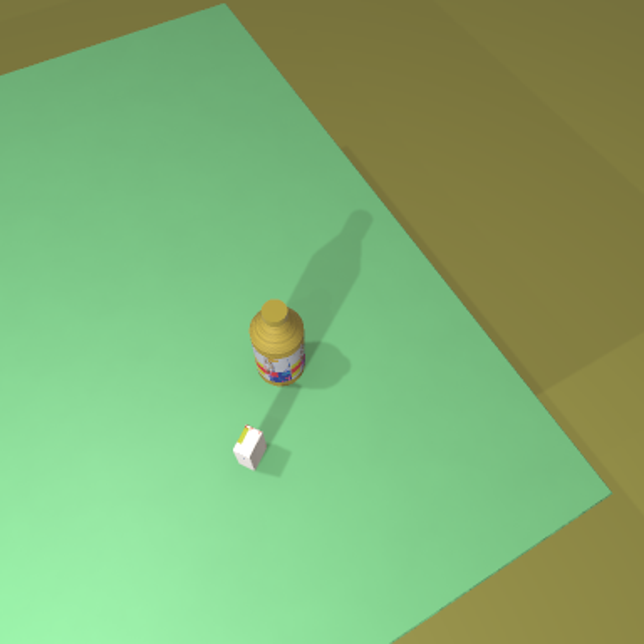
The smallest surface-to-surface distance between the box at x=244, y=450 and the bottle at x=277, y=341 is 7.9 centimeters.
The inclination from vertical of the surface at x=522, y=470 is 90°.
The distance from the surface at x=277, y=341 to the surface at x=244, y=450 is 13.1 centimeters.
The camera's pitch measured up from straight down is 28°.
